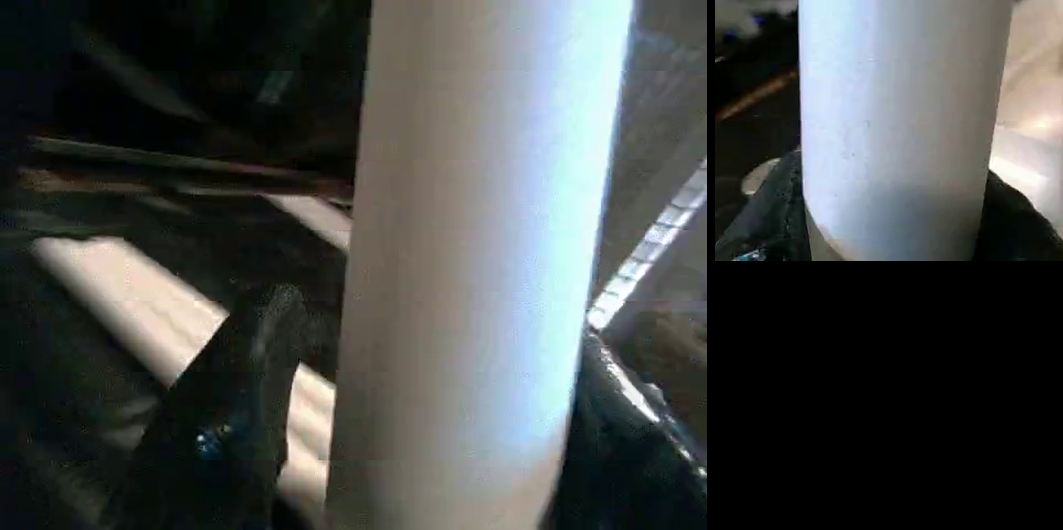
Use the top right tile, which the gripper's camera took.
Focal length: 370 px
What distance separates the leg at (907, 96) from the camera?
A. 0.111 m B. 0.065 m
B

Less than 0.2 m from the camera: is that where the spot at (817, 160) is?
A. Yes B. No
A

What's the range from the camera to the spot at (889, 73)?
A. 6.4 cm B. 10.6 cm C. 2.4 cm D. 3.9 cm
A

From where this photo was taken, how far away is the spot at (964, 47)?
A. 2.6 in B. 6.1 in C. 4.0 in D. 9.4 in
A

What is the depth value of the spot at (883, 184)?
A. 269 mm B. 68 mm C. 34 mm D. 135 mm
B

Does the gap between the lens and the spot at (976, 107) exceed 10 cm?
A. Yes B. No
B

